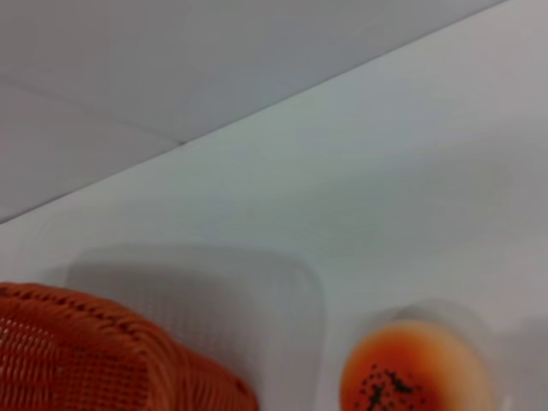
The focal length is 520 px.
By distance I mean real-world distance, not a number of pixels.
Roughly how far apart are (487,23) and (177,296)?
9.52 inches

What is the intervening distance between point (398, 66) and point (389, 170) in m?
0.055

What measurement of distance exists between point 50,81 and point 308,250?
16.4cm

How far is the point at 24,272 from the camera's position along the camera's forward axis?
49.1 centimetres

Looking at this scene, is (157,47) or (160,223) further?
(160,223)

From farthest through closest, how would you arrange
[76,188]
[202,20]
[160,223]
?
[76,188] → [160,223] → [202,20]

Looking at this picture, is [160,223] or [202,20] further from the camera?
[160,223]

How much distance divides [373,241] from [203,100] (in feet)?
0.419

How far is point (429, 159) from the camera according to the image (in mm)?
249

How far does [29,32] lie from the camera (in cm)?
23.6

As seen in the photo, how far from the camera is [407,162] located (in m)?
0.256

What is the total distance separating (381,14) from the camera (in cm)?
24.0

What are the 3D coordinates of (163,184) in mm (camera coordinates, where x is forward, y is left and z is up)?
(375, 84, 16)

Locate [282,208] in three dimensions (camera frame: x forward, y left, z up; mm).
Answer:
(301, -1, -1)

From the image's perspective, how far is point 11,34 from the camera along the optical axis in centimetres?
23.7

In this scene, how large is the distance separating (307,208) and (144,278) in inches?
5.84

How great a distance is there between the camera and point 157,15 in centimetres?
22.8

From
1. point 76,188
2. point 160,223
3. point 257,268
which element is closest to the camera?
point 257,268

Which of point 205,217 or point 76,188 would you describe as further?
point 76,188

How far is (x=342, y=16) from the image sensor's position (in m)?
0.238

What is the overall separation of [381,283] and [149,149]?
19.6 cm

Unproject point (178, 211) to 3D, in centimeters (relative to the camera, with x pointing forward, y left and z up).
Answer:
(35.9, 7.0, -0.4)

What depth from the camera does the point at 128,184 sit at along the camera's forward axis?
15.84 inches
